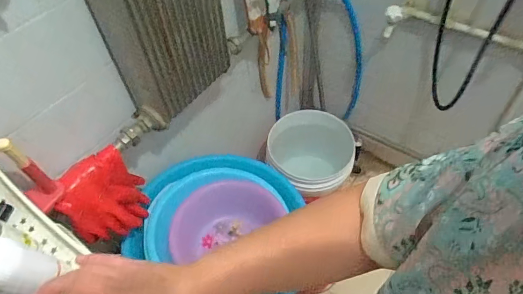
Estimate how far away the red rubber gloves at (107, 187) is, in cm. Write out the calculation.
Endpoints: (70, 167), (127, 234)
Real size ≈ 19.1 cm
Apparent size = √((127 - 70)² + (234 - 167)²) = 88 px
Focal length ≈ 370 px
Depth = focal length · real size / apparent size = 370 · 19.1 / 88 = 80.3 cm
